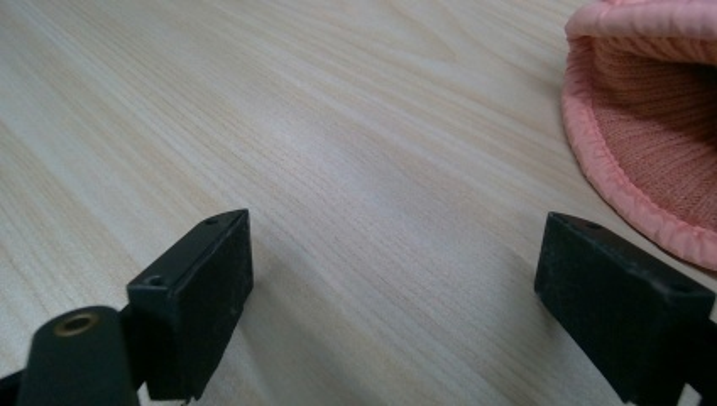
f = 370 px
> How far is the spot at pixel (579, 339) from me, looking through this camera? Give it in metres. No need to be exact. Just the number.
0.08
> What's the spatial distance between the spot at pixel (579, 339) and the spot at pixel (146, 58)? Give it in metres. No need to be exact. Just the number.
0.18
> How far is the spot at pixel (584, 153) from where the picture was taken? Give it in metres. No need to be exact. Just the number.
0.12
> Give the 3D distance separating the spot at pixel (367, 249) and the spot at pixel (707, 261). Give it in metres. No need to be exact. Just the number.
0.09
